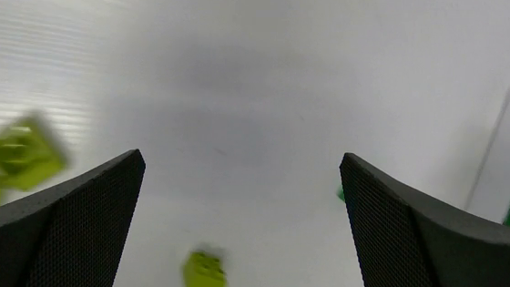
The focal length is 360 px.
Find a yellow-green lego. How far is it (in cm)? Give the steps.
Pixel: (204, 276)
Edge pixels: (183, 268), (226, 282)
Apparent size = √((226 − 183)² + (282 − 268)²) = 45 px
True size ≈ 4.1 cm
Distance from the camera = focal length × true size ÷ apparent size = 360 × 4.1 ÷ 45 = 32.8 cm
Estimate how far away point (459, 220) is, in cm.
8.0
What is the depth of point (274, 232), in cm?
34.8
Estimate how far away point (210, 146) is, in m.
0.306
